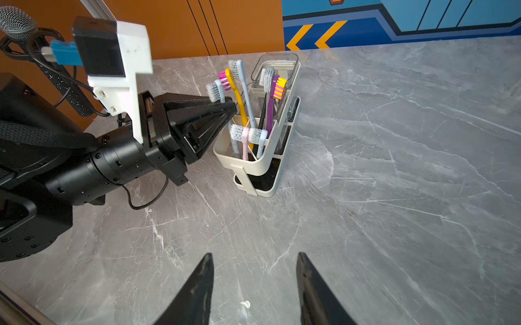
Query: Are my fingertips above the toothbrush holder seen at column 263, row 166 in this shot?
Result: Nope.
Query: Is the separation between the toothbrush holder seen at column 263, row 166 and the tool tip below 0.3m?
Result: Yep.
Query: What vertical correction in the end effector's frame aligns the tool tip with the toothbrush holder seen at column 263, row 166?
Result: Down by 0.032m.
